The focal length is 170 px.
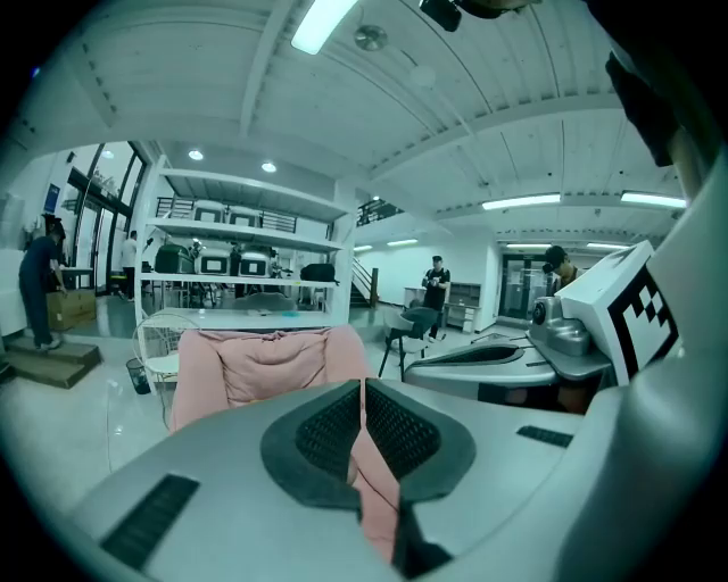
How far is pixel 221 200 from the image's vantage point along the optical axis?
4.504ft

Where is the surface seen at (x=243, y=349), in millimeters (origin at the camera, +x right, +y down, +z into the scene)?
(-383, 182, 473)

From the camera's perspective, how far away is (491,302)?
4.429 metres

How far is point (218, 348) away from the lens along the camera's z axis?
0.445m

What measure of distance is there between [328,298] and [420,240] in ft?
12.941

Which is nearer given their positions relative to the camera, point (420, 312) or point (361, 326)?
point (420, 312)

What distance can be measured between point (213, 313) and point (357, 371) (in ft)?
5.349

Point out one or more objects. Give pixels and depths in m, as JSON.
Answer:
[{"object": "pink seat", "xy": [263, 365], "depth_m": 0.492}]

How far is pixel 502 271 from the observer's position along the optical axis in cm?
505.2

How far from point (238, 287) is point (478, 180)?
376.8cm

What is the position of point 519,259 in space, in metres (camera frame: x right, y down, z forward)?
(5.225, -1.113, 4.608)

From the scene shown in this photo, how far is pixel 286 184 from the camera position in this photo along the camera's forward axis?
7.143 ft

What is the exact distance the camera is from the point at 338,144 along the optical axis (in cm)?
188.4

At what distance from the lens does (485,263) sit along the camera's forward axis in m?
3.831

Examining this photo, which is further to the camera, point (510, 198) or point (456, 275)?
point (456, 275)

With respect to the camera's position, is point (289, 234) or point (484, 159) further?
point (484, 159)

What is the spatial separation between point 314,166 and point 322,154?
0.239m

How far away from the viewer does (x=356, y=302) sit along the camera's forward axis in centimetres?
531.9
